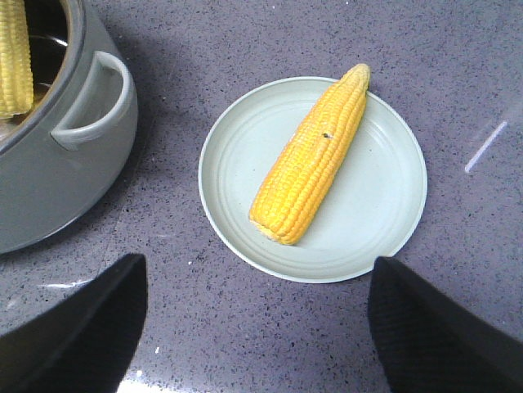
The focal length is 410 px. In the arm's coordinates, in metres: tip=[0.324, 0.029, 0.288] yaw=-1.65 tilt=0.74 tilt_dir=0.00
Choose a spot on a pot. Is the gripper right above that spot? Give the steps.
Pot: pixel (66, 151)
Spot straight below the gripper: (274, 322)
Error right in the picture ~ -0.143 m
Error up in the picture ~ 0.106 m
Picture right, in the arm's axes = (cos(yaw), sin(yaw)) = (cos(-1.65), sin(-1.65)) = (-0.079, -0.997)
Picture up, in the arm's axes = (-sin(yaw), cos(yaw)) = (0.997, -0.079)
Move = error right * picture right + error up * picture up = -0.143 * (-0.079, -0.997) + 0.106 * (0.997, -0.079) = (0.117, 0.134) m
Target = tip + move = (0.324, 0.029) + (0.117, 0.134) = (0.441, 0.163) m
Length of the move = sqrt(0.117**2 + 0.134**2) = 0.178 m
Lined up (within 0.02 m)? 0.178 >= 0.02, so no
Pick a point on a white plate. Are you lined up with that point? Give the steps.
White plate: pixel (369, 213)
Spot straight below the gripper: (274, 322)
Error right in the picture ~ 0.082 m
Error up in the picture ~ 0.091 m
Picture right, in the arm's axes = (cos(yaw), sin(yaw)) = (cos(-1.65), sin(-1.65)) = (-0.079, -0.997)
Picture up, in the arm's axes = (-sin(yaw), cos(yaw)) = (0.997, -0.079)
Move = error right * picture right + error up * picture up = 0.082 * (-0.079, -0.997) + 0.091 * (0.997, -0.079) = (0.084, -0.089) m
Target = tip + move = (0.324, 0.029) + (0.084, -0.089) = (0.408, -0.060) m
Length of the move = sqrt(0.084**2 + (-0.089)**2) = 0.122 m
Lined up (within 0.02 m)? 0.122 >= 0.02, so no
